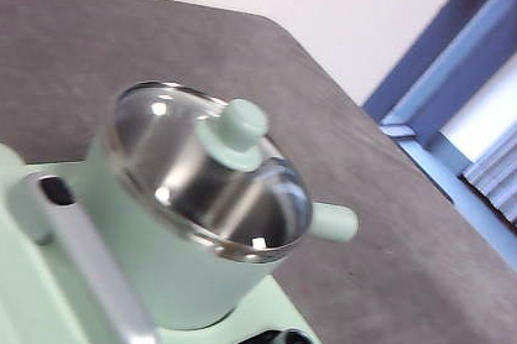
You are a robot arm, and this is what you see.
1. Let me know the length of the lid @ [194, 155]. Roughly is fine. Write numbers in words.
one hundred fifty-two millimetres
